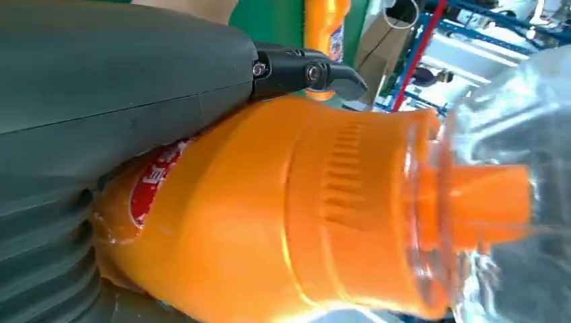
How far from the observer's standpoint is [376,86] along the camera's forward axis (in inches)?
36.01
